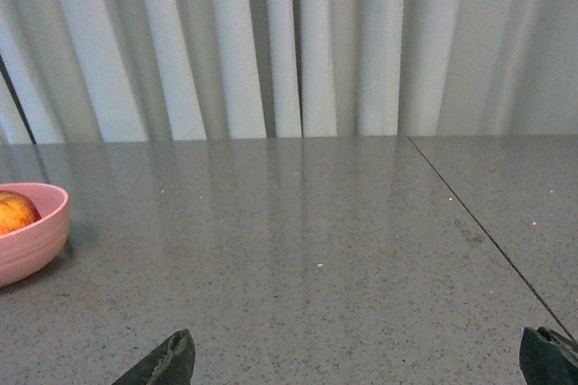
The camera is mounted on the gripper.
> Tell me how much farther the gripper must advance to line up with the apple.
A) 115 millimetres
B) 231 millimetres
B
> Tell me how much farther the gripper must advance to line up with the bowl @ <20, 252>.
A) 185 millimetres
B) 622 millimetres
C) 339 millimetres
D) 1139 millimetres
A
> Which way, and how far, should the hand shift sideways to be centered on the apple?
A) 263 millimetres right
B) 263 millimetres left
B
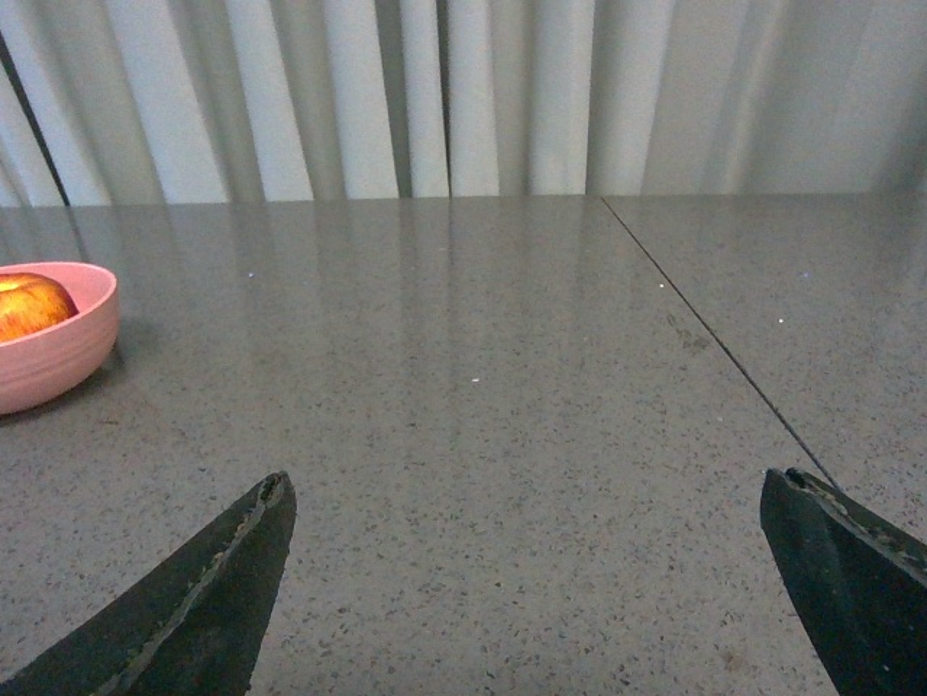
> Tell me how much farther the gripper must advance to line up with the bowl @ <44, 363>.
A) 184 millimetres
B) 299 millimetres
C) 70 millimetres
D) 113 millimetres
A
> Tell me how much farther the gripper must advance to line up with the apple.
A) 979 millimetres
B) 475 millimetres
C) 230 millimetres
C
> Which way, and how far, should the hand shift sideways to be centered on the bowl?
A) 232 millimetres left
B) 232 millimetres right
A
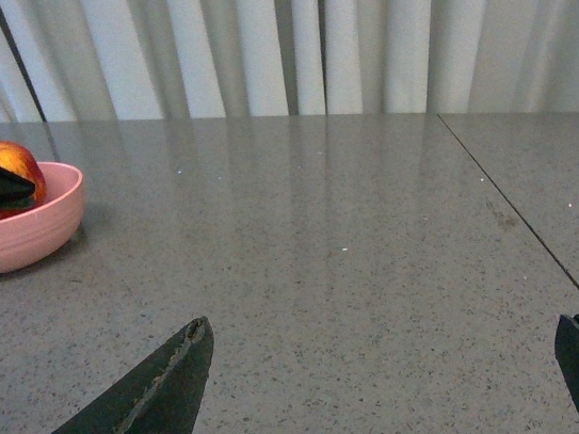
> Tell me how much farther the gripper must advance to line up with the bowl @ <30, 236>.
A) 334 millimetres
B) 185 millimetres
B
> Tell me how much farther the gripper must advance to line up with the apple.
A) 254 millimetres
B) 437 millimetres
A
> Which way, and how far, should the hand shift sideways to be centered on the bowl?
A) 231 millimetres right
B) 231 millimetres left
B
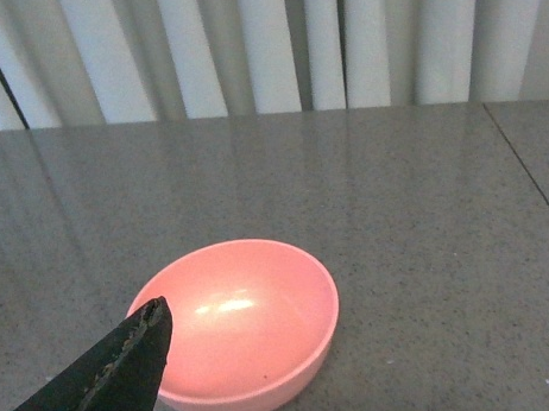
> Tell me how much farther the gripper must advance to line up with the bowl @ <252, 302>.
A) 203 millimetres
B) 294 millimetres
A
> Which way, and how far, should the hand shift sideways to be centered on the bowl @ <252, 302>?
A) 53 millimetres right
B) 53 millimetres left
B
